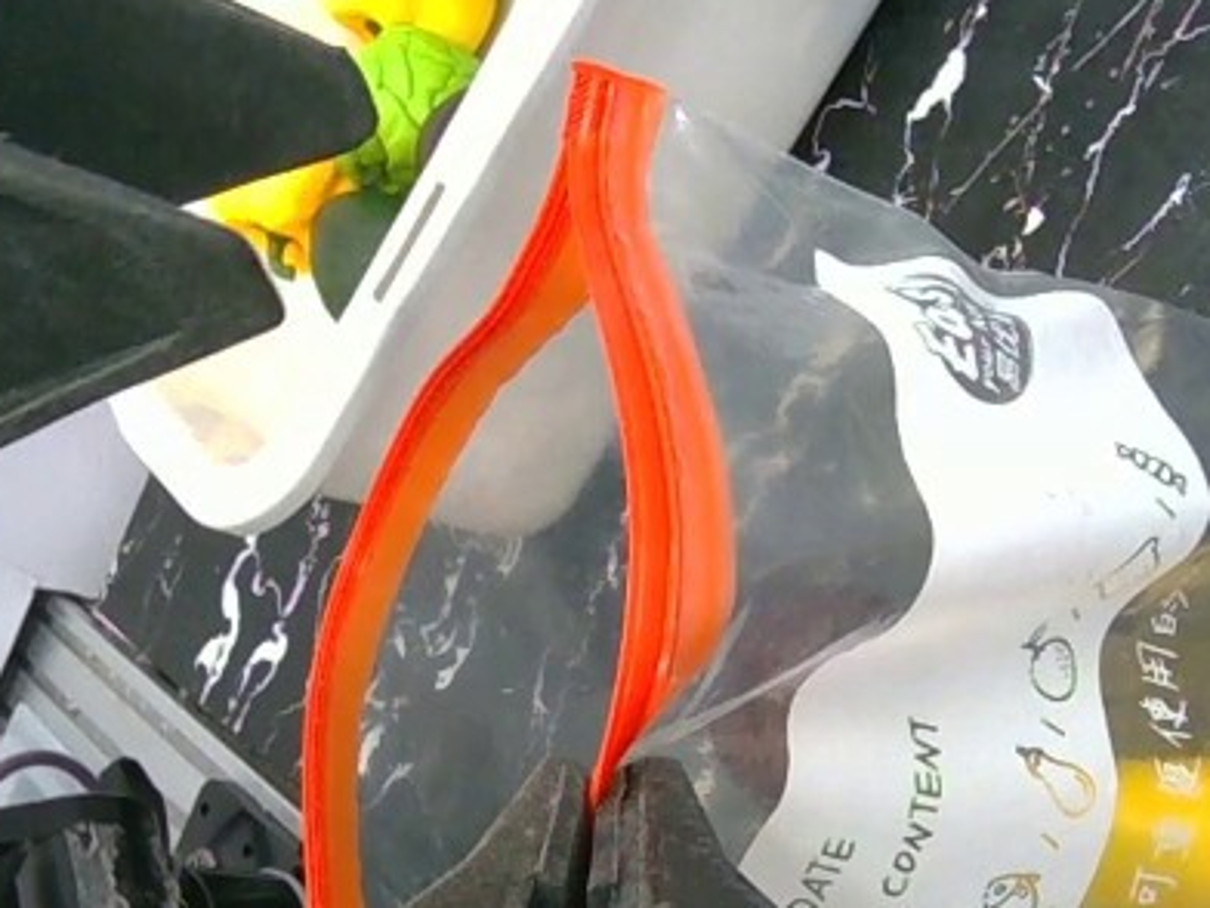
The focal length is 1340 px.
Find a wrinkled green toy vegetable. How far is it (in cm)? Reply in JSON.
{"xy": [421, 66], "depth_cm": 54.7}
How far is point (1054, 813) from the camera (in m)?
0.171
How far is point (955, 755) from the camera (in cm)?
16.1
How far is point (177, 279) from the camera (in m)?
0.162
